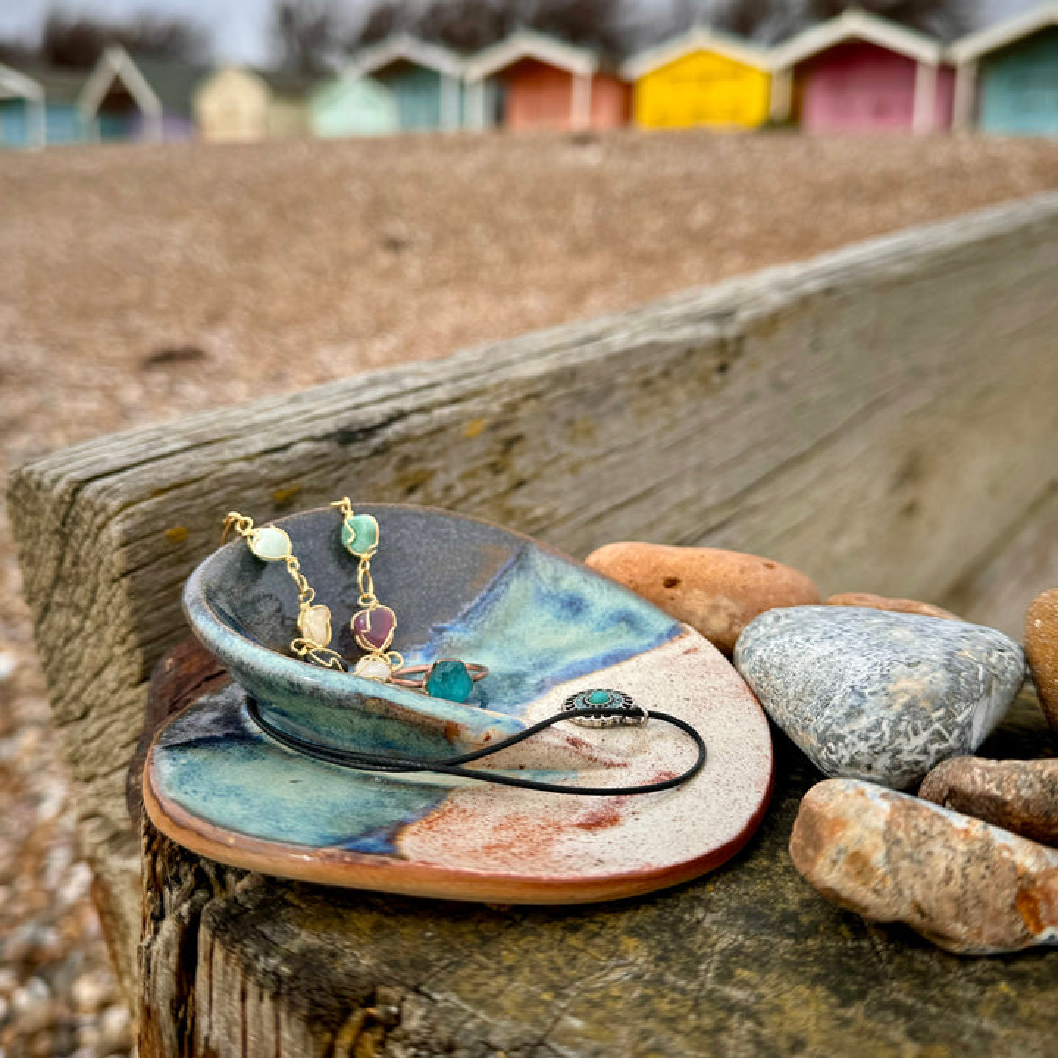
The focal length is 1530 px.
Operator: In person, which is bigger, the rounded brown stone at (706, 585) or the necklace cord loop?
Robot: The necklace cord loop is bigger in reality.
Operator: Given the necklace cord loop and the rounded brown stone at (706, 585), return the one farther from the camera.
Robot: The rounded brown stone is further away.
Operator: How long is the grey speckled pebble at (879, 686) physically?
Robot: It measures roughly 5.7 cm.
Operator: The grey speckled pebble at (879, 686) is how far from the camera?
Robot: Roughly 30.7 cm.
